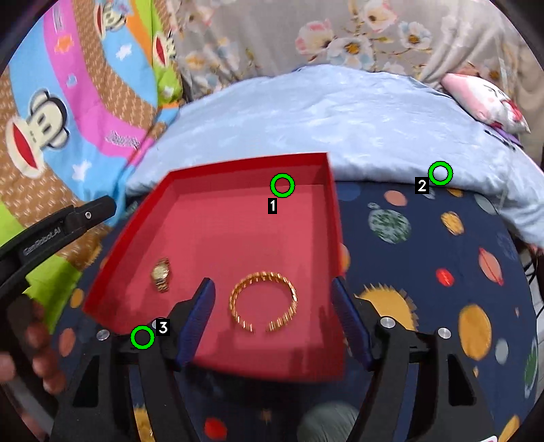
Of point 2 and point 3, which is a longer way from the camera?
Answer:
Point 2
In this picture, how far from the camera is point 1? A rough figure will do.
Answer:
About 11 inches
